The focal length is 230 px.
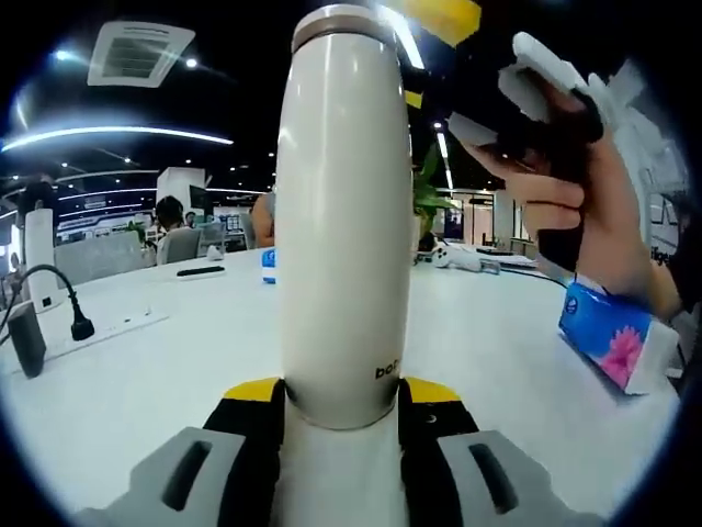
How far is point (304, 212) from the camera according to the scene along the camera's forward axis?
7.8cm

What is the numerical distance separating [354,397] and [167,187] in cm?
641.7

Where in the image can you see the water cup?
(343, 220)

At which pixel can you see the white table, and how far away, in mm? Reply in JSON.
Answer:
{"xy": [176, 362], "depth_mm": 138}

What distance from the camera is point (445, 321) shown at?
0.803ft

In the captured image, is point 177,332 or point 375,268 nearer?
point 375,268

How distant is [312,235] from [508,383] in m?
0.160

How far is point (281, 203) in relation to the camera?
0.290 feet

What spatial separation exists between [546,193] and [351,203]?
12.0 centimetres

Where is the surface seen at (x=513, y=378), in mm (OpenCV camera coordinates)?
(116, 81, 127)

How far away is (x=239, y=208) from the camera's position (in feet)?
18.055

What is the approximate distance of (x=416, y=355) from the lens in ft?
0.593

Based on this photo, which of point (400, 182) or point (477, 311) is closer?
point (400, 182)

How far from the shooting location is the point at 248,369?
0.491 feet

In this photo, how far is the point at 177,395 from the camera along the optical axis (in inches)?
4.01

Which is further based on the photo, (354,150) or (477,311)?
(477,311)

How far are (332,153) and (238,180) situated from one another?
6558mm

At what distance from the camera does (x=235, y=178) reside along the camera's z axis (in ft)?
17.548

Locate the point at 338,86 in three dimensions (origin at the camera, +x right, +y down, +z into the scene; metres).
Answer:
(-0.006, -0.069, 0.069)
